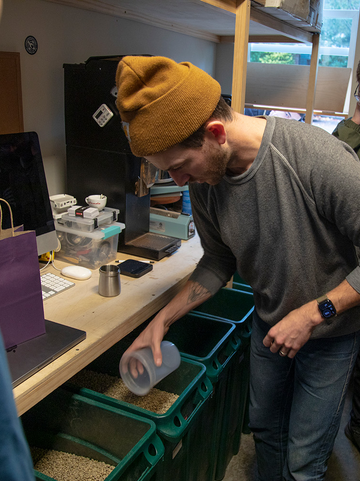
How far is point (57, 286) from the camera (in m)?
1.550
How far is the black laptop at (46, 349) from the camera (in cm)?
115.4
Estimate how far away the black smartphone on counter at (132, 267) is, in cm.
169.8
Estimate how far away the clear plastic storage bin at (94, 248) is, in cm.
173.5
